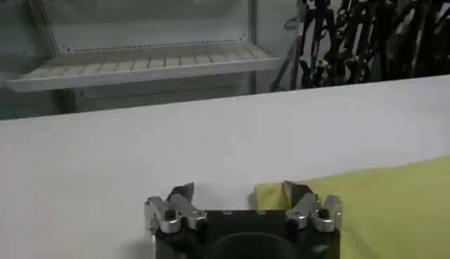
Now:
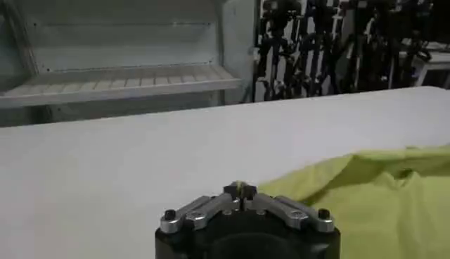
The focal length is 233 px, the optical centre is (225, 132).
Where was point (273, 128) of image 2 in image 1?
[346, 126]
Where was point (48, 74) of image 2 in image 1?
[68, 55]
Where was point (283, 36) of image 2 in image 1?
[329, 7]
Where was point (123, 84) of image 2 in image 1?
[146, 66]
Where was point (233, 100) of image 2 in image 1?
[266, 82]
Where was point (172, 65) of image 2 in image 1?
[199, 43]
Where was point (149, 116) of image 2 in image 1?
[179, 106]
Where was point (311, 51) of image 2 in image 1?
[361, 24]
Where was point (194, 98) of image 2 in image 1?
[222, 81]
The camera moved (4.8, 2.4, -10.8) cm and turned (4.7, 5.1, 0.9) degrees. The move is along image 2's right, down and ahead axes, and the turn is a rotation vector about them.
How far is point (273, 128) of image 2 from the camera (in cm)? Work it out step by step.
In image 1: (346, 126)
Lens distortion: small
With the camera's turn undone = (346, 126) rotated by (-4.7, -5.1, -0.9) degrees = (321, 143)
Shift in x = 321 - 273 = 48 px
Pixels from centre = 321 - 225 = 96 px
Depth = (focal length · move right - pixels from centre · move ahead) / shift = (233 · 4.8 - 96 · (-10.8)) / 48 = (1118.4 - (-1036.8)) / 48 = 2155.2 / 48 = 44.9 cm
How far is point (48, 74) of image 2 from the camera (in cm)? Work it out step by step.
In image 1: (68, 55)
Lens distortion: small
With the camera's turn undone = (68, 55) rotated by (-4.7, -5.1, -0.9) degrees = (39, 74)
Shift in x = 39 - 48 = -9 px, too small to triangulate
Depth by eye ≈ 105.2 cm
